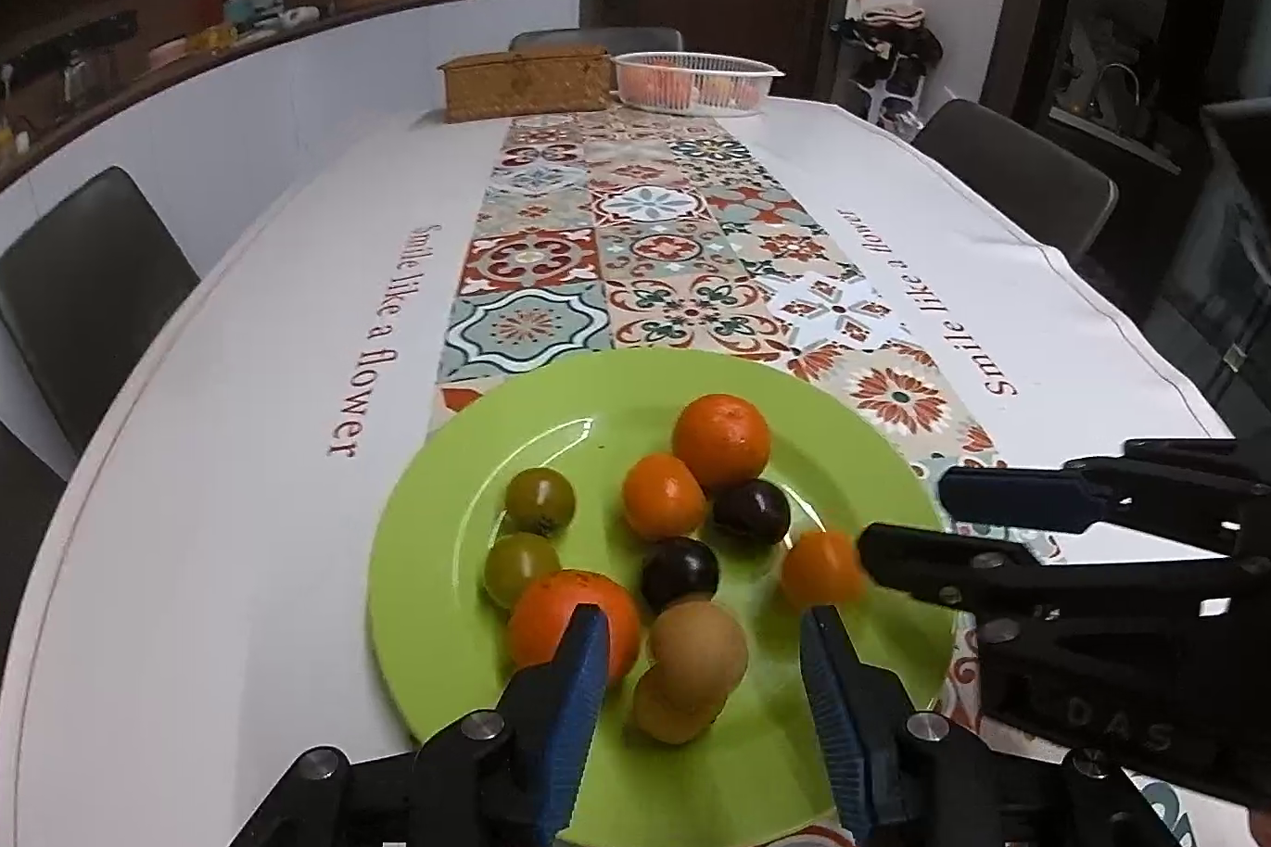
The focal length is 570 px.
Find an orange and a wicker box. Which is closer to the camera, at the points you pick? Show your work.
Orange: pixel (723, 436), depth ≈ 22.0 cm
Wicker box: pixel (549, 77), depth ≈ 66.6 cm
Depths: 22.0 < 66.6
Closer: orange
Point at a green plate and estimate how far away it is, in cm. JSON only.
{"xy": [584, 416], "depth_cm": 25.2}
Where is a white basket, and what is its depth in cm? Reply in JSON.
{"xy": [662, 82], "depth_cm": 67.8}
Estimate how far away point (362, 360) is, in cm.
29.1
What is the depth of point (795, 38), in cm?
177.8
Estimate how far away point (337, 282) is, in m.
0.352
